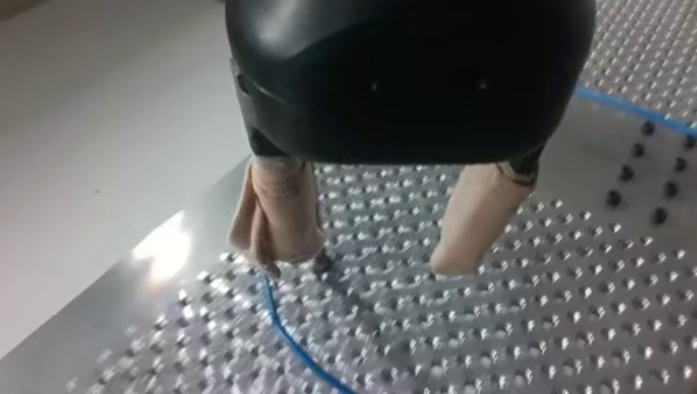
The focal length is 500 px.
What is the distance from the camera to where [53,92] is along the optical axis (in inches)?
18.79

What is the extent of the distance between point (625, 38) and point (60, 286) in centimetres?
53.2

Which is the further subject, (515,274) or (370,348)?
(515,274)

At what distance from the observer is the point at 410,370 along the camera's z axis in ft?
0.905

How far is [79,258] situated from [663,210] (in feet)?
1.304

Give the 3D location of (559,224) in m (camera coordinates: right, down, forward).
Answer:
(0.139, 0.008, 0.340)

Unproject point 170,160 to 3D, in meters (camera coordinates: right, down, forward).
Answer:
(-0.149, -0.042, 0.404)

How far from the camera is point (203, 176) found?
390 millimetres

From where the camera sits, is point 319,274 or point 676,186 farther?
point 676,186

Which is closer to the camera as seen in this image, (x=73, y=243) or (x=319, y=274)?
(x=319, y=274)

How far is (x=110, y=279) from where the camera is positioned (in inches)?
12.84

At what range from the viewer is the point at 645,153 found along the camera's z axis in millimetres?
381

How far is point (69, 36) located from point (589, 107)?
0.537m

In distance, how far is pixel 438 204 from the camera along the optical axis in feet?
1.174

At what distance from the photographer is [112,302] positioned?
1.032 feet

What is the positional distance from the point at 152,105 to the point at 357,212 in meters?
0.233

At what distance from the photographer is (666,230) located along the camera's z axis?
0.332 meters

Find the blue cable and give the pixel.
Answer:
[290,339]
